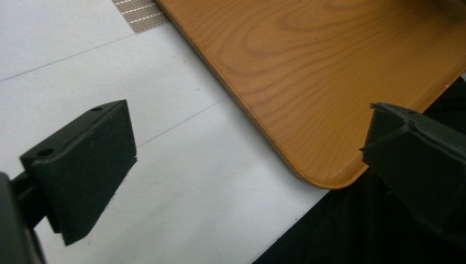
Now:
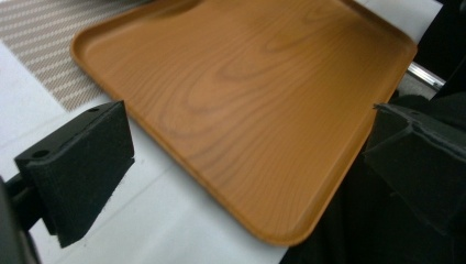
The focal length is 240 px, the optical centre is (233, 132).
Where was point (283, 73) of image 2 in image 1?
[344, 32]
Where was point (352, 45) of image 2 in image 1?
[425, 16]
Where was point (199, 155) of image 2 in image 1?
[252, 93]
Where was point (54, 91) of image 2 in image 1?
[125, 13]
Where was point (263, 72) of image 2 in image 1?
[324, 27]
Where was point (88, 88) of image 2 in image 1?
[155, 15]
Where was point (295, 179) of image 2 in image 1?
[342, 134]
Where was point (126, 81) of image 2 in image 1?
[191, 14]
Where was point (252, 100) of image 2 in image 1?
[309, 52]
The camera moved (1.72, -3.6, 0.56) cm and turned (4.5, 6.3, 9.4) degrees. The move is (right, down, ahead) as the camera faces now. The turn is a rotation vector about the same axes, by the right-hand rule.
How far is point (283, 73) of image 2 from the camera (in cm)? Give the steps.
Match in image 1: (344, 32)
Lens distortion: small
With the camera's turn undone = (344, 32) rotated by (-4.5, -6.3, -9.4) degrees = (296, 43)
Parallax in y = 43 − 73 = -30 px
Pixels from centre = 43 − 132 = -89 px
Depth = (focal length × move down − pixels from centre × move ahead) ÷ parallax = (240 × (-3.6) − (-89) × 0.56) ÷ (-30) = (-864 − (-49.84)) ÷ (-30) = -814.16 ÷ (-30) = 27.1 cm
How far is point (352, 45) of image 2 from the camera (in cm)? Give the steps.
Match in image 1: (425, 16)
Lens distortion: small
With the camera's turn undone = (425, 16) rotated by (-4.5, -6.3, -9.4) degrees = (362, 21)
Parallax in y = 21 − 45 = -24 px
Pixels from centre = 21 − 132 = -111 px
Depth = (focal length × move down − pixels from centre × move ahead) ÷ parallax = (240 × (-3.6) − (-111) × 0.56) ÷ (-24) = (-864 − (-62.16)) ÷ (-24) = -801.84 ÷ (-24) = 33.4 cm
